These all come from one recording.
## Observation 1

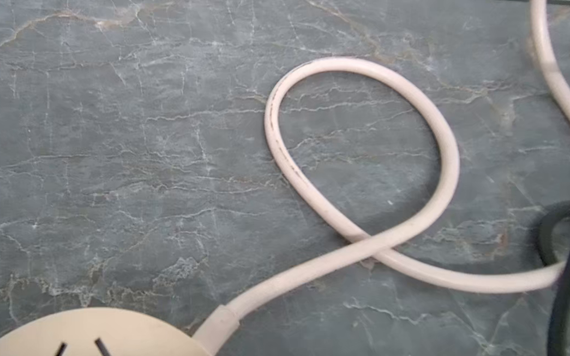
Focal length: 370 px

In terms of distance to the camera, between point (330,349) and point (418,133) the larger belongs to point (418,133).
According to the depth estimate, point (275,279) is 154 mm from the camera.
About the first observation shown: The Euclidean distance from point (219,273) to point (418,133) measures 138 mm.
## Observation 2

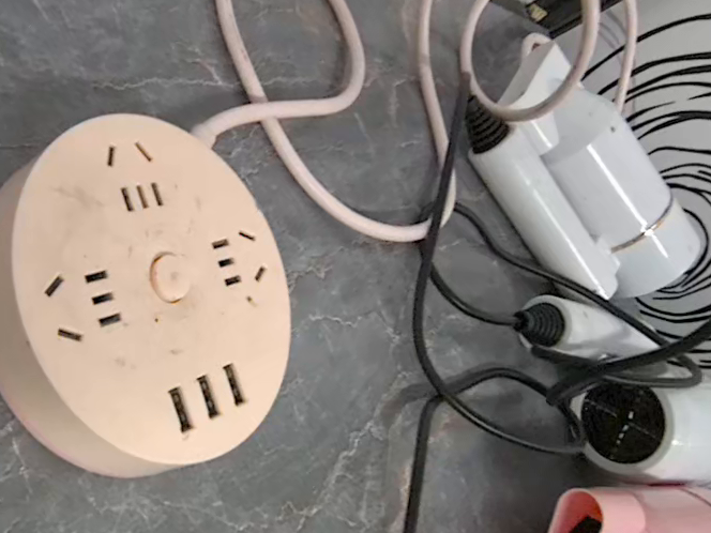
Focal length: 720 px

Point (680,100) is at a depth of 659 mm.
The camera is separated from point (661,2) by 666 mm.
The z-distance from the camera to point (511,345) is 441 mm.
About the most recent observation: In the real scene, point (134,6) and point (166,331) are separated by 142 mm, point to point.
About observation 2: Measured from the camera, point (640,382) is 439 mm away.
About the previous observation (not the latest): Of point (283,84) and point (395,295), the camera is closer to point (395,295).
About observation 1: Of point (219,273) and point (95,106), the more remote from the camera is point (95,106).
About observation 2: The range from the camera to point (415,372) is 366 mm.
